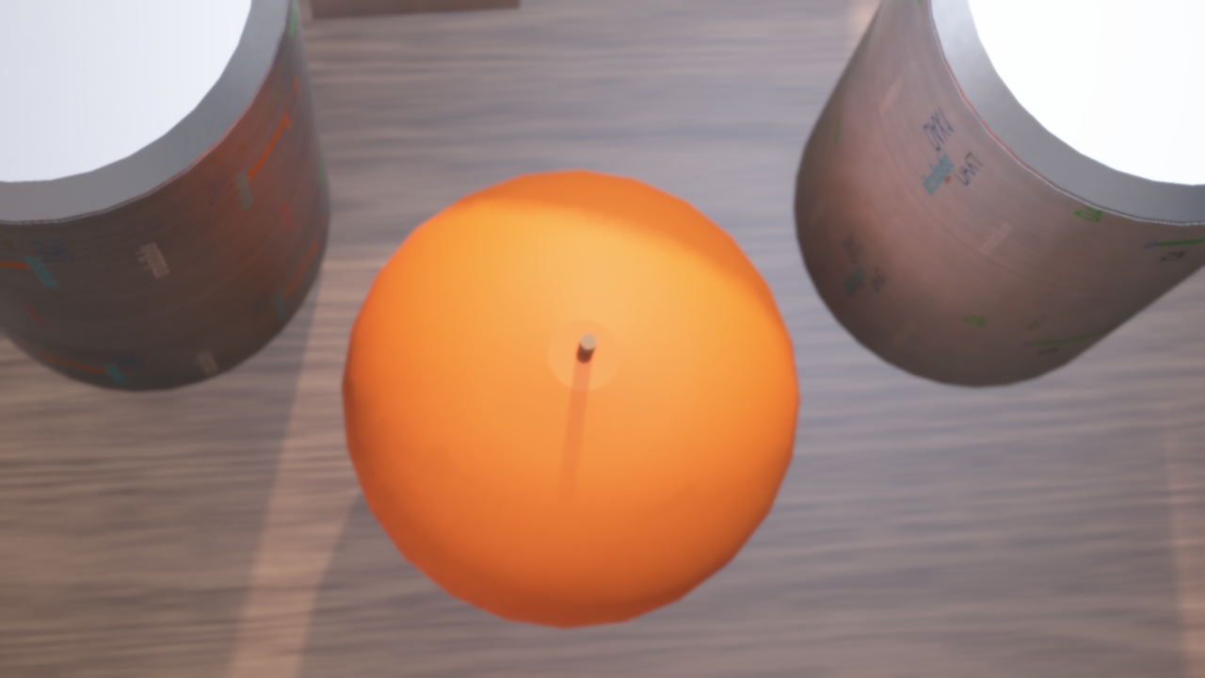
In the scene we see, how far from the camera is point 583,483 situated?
327mm

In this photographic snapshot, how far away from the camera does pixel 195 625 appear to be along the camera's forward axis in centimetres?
38.3

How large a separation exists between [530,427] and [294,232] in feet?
0.18

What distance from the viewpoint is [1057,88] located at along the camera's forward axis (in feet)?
0.94

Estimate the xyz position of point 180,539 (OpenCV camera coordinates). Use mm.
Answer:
(-74, 35, 386)

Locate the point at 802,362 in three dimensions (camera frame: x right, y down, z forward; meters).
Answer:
(0.037, 0.004, 0.401)

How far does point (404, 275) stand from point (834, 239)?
0.254 ft

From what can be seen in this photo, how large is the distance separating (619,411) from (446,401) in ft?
0.09

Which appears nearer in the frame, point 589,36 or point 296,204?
point 296,204

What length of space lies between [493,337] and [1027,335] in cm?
8.9

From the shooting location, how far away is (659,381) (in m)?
0.33

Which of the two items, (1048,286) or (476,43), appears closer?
(1048,286)

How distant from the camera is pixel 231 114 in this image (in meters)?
0.28

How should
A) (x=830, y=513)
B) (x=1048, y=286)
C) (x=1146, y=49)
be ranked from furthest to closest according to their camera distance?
(x=830, y=513)
(x=1048, y=286)
(x=1146, y=49)

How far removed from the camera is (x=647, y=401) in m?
0.33

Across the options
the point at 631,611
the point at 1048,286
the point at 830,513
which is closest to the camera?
the point at 1048,286

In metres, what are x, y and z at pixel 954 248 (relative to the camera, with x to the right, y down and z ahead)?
(0.053, -0.014, 0.328)

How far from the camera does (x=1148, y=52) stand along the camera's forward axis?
0.943 ft

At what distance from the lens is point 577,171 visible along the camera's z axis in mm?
354

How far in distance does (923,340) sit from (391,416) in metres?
0.10

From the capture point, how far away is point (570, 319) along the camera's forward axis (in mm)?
329

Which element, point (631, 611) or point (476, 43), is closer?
point (631, 611)

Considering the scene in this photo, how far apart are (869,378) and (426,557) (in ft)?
0.32
